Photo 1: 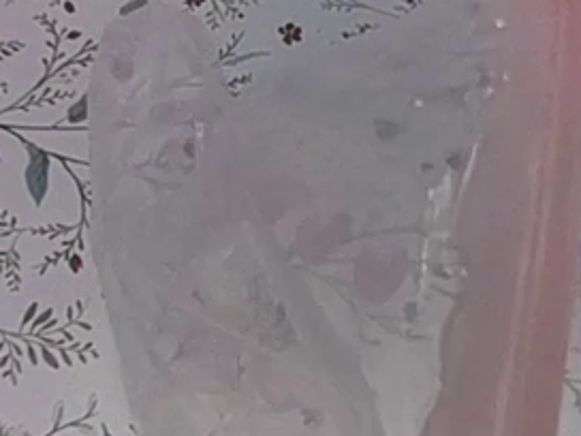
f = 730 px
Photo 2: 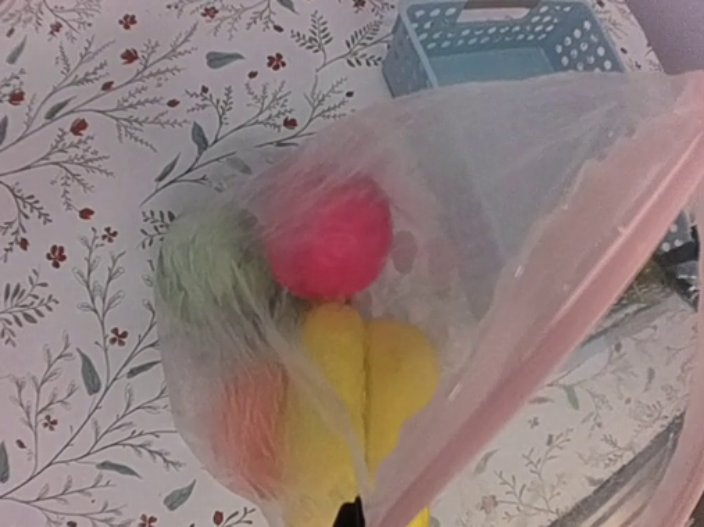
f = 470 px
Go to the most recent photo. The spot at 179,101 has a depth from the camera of 34.9cm.
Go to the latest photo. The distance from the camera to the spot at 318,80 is 37.8cm.
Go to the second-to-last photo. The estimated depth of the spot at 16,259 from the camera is 40.6cm.
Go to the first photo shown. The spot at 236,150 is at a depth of 44.5cm.
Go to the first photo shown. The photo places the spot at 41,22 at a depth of 46.2cm.
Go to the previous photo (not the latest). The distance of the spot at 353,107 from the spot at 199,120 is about 10.0cm.
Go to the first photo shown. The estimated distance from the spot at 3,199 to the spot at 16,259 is 3.8cm.
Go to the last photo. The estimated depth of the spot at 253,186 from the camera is 34.6cm.
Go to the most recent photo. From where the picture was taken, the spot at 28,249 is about 30.4cm away.
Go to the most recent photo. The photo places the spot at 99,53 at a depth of 34.0cm.
